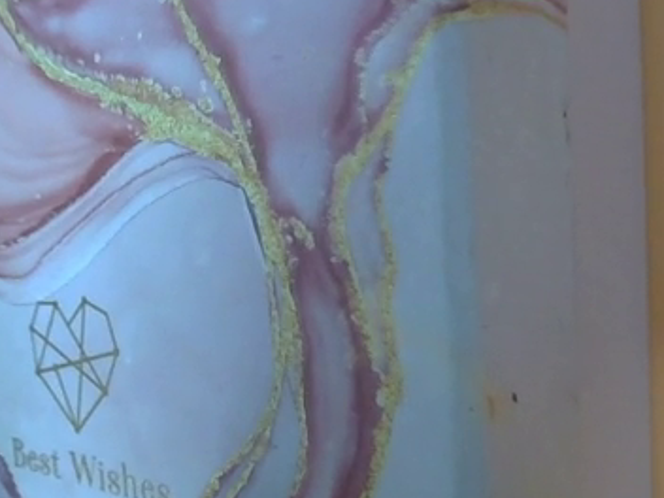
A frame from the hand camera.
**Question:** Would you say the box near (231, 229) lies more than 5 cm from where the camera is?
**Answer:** Yes

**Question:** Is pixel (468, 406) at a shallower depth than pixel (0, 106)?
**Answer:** Yes

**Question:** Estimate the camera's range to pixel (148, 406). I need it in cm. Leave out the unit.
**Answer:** 10.6

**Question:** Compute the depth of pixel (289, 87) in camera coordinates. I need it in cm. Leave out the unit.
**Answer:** 8.5

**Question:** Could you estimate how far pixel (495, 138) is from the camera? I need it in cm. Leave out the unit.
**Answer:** 7.6

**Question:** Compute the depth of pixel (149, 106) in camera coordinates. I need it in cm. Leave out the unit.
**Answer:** 10.3

